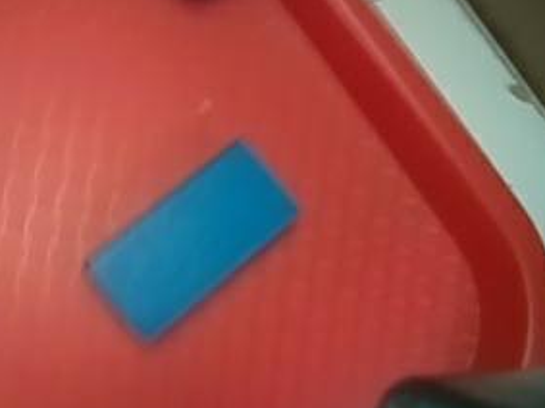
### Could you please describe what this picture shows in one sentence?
A slightly blurry close-up shows a blue rectangular block resting on a red tray with a raised rim, with a pale surface visible beyond the tray's edge.

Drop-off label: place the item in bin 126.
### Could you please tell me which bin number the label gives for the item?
The label says the item should go in bin 126.

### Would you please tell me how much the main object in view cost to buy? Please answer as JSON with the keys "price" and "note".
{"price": null, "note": "The price can't be told from the photo."}

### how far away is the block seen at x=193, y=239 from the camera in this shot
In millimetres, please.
186

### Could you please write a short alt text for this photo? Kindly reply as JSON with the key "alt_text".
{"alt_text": "A blue rectangular block lying on a textured red tray"}

